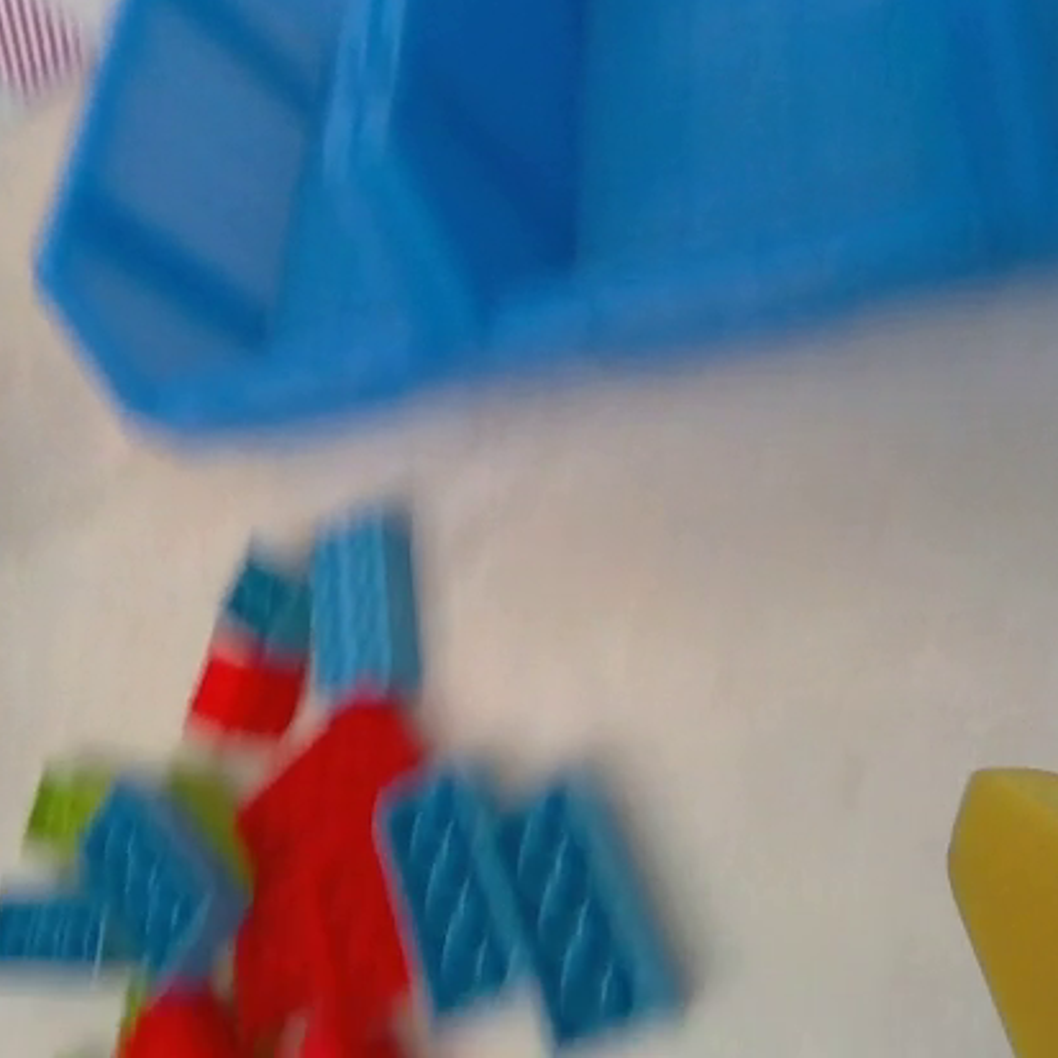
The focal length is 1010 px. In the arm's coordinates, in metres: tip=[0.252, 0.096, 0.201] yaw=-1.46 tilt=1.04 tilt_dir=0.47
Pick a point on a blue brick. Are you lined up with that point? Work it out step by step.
Blue brick: pixel (365, 603)
Spot straight below the gripper: (880, 911)
Offset right in the picture ≈ -0.144 m
Offset up in the picture ≈ 0.100 m
Picture right, in the arm's axes = (cos(yaw), sin(yaw)) = (cos(-1.46), sin(-1.46)) = (0.111, -0.994)
Picture up, in the arm's axes = (-sin(yaw), cos(yaw)) = (0.994, 0.111)
Move = offset right × picture right + offset up × picture up = -0.144 × (0.111, -0.994) + 0.100 × (0.994, 0.111) = (0.083, 0.154) m
Target = tip + move = (0.252, 0.096) + (0.083, 0.154) = (0.335, 0.250) m
Distance to move = √(0.083² + 0.154²) = 0.175 m
Lined up (within 0.02 m)? 0.175 ≥ 0.02, so no
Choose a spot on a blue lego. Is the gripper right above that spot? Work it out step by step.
Blue lego: pixel (603, 967)
Spot straight below the gripper: (880, 911)
Offset right in the picture ≈ -0.067 m
Offset up in the picture ≈ -0.012 m
Picture right, in the arm's axes = (cos(yaw), sin(yaw)) = (cos(-1.46), sin(-1.46)) = (0.111, -0.994)
Picture up, in the arm's axes = (-sin(yaw), cos(yaw)) = (0.994, 0.111)
Move = offset right × picture right + offset up × picture up = -0.067 × (0.111, -0.994) + (-0.012) × (0.994, 0.111) = (-0.019, 0.065) m
Target = tip + move = (0.252, 0.096) + (-0.019, 0.065) = (0.233, 0.161) m
Distance to move = √((-0.019)² + 0.065²) = 0.068 m
Lined up (within 0.02 m)? 0.068 ≥ 0.02, so no
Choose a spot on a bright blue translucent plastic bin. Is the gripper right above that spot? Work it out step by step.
Bright blue translucent plastic bin: pixel (454, 98)
Spot straight below the gripper: (880, 911)
Offset right in the picture ≈ -0.071 m
Offset up in the picture ≈ 0.239 m
Picture right, in the arm's axes = (cos(yaw), sin(yaw)) = (cos(-1.46), sin(-1.46)) = (0.111, -0.994)
Picture up, in the arm's axes = (-sin(yaw), cos(yaw)) = (0.994, 0.111)
Move = offset right × picture right + offset up × picture up = -0.071 × (0.111, -0.994) + 0.239 × (0.994, 0.111) = (0.230, 0.097) m
Target = tip + move = (0.252, 0.096) + (0.230, 0.097) = (0.482, 0.193) m
Distance to move = √(0.230² + 0.097²) = 0.250 m
Lined up (within 0.02 m)? 0.250 ≥ 0.02, so no
